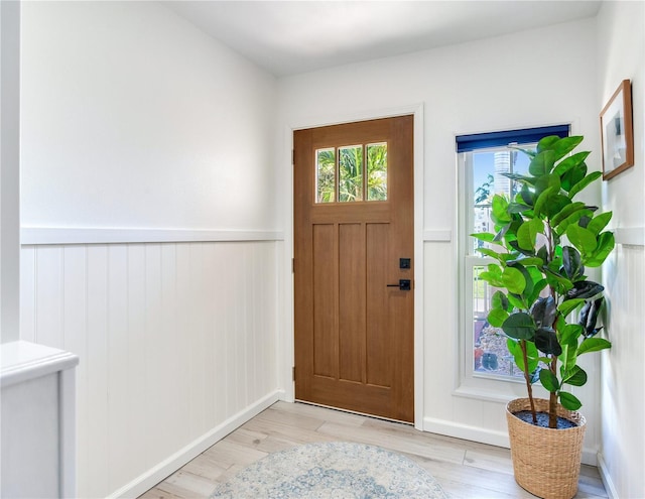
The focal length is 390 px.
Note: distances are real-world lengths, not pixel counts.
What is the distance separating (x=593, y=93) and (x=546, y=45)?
15.0 inches

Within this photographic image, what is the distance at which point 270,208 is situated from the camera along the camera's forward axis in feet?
9.70

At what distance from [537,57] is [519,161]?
593 mm

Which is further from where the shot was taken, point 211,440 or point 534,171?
point 211,440

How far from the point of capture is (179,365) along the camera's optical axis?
7.07 feet

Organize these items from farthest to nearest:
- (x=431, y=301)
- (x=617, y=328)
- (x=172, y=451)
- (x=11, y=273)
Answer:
(x=431, y=301) → (x=172, y=451) → (x=617, y=328) → (x=11, y=273)

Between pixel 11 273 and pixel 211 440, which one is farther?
pixel 211 440

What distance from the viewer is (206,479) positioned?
79.4 inches

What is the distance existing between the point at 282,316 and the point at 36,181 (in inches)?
74.2

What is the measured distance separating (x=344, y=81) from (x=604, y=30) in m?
1.52

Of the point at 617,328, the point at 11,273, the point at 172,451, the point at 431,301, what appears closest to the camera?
the point at 11,273

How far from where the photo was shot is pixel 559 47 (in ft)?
7.30

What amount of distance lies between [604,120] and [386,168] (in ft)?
4.01

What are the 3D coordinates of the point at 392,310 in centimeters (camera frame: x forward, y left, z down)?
(267, -48, 42)

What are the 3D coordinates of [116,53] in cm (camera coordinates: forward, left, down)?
(183, 96, -91)

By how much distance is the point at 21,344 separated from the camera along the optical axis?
0.77 m

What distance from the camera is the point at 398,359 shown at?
8.71 ft

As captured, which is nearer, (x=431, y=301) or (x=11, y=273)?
(x=11, y=273)

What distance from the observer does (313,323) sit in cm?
295

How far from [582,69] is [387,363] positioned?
83.4 inches

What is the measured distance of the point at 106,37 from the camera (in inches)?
70.1

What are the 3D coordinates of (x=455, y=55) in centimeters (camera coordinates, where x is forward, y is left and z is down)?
(248, -84, -123)

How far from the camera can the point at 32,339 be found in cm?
148
